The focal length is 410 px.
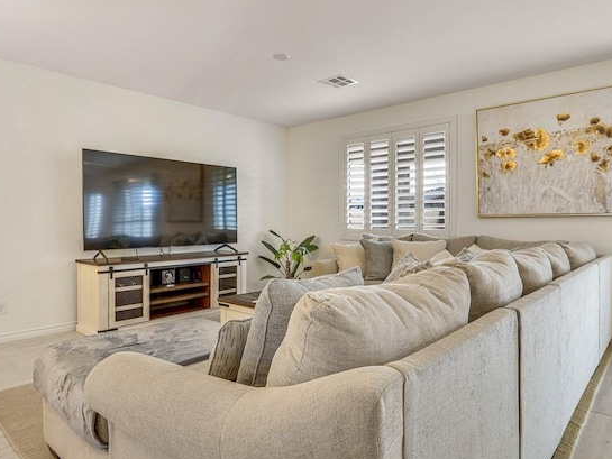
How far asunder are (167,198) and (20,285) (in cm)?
156

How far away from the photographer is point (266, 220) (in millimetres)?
5738

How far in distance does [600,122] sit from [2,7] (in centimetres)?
466

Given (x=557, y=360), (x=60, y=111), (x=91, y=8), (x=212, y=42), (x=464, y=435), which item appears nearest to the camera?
(x=464, y=435)

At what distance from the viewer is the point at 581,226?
3.75 meters

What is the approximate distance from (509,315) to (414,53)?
276 centimetres

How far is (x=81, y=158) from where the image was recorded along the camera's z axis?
12.7 feet

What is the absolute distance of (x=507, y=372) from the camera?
124 centimetres

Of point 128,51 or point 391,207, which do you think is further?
point 391,207

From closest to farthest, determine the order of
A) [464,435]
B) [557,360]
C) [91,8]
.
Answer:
[464,435] → [557,360] → [91,8]

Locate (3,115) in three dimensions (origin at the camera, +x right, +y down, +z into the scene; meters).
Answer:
(-2.59, -0.98, 3.42)

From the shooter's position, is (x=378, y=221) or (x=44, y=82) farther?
(x=378, y=221)

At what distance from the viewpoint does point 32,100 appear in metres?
3.58

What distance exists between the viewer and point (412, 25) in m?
2.94

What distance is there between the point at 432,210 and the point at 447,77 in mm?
1394

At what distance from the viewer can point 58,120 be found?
3.74m

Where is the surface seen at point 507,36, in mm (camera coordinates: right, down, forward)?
(1508, -1452, 3129)

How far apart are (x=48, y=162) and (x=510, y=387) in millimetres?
3993

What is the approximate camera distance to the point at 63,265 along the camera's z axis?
3.80 meters

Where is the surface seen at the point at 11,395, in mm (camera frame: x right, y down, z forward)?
(-1751, 989, 2382)

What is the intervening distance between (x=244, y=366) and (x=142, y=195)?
11.3 ft

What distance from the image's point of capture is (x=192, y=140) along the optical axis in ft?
15.9

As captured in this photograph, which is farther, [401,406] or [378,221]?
[378,221]
